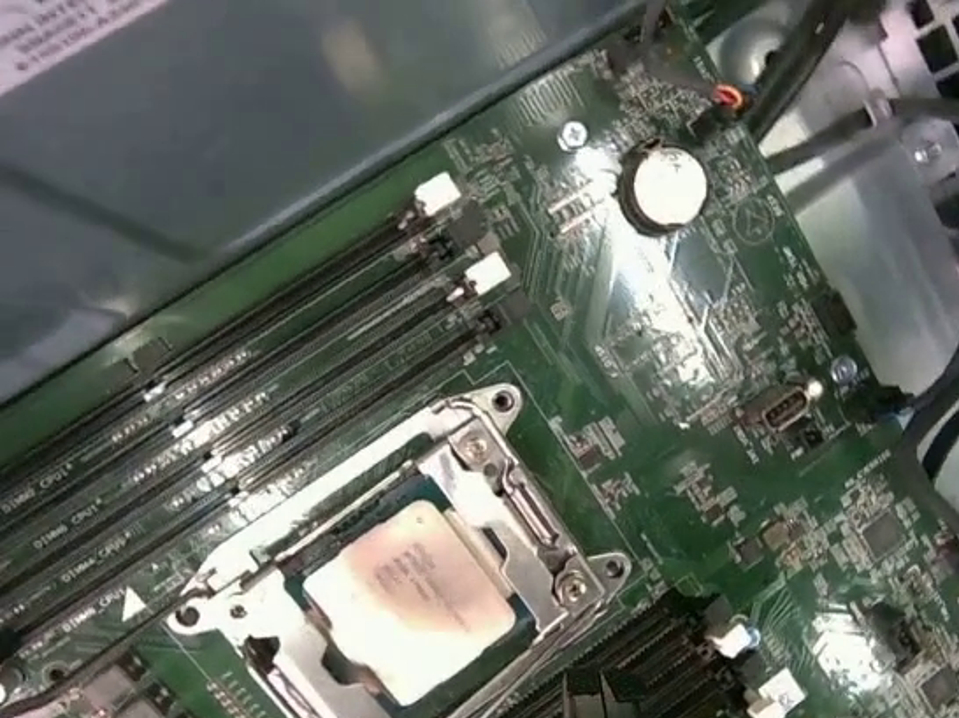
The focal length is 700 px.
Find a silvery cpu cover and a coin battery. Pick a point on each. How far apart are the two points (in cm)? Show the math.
Silvery cpu cover: pixel (531, 529), depth ≈ 18.2 cm
Coin battery: pixel (663, 185), depth ≈ 17.8 cm
Gap in the image plane ≈ 9.5 cm
Depth gap = 18.2 − 17.8 = 0.4 cm
Straight-line distance = √(gap in the image plane² + depth gap²) = √(9.5² + 0.4²) = 9.5 cm
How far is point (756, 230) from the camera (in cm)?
19.2
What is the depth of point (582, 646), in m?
0.195
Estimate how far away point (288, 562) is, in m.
0.170
